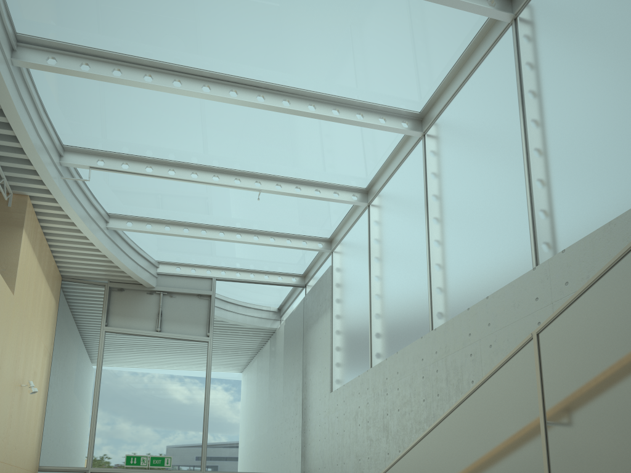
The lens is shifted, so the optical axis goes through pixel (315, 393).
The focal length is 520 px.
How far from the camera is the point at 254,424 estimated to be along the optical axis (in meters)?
10.3

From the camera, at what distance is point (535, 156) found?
445 cm

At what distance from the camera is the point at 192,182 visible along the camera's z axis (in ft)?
23.9

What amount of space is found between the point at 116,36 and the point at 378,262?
407cm

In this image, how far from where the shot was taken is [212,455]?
9945 mm

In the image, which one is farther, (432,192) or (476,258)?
(432,192)

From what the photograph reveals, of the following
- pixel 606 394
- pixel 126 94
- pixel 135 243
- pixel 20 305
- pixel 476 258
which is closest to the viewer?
pixel 606 394

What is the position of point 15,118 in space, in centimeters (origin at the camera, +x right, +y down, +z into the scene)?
(-312, -285, 543)

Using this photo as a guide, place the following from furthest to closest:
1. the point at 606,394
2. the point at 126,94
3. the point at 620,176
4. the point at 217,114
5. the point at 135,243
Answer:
the point at 135,243 → the point at 217,114 → the point at 126,94 → the point at 620,176 → the point at 606,394

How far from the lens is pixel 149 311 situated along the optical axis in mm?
10179

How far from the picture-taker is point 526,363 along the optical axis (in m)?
2.03

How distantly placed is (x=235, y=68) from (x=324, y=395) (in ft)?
17.2

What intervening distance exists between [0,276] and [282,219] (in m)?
4.45

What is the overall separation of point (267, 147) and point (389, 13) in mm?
2373

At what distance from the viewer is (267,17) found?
5.00m

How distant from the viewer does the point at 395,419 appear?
21.5 ft

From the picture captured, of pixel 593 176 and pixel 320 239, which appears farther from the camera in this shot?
pixel 320 239

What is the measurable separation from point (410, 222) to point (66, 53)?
414 cm

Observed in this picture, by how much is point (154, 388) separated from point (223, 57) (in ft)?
19.5

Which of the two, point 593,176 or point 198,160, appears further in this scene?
point 198,160

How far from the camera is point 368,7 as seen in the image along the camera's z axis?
495 cm

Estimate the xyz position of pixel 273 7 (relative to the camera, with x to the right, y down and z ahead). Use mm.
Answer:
(-390, -3612, 4903)

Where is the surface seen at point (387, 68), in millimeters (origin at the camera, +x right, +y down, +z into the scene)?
(781, -3531, 5695)
